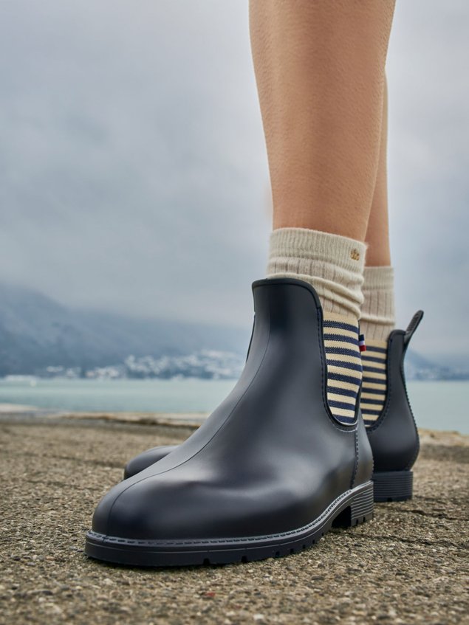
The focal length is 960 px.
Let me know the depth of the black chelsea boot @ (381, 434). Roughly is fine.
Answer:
Roughly 970 millimeters.
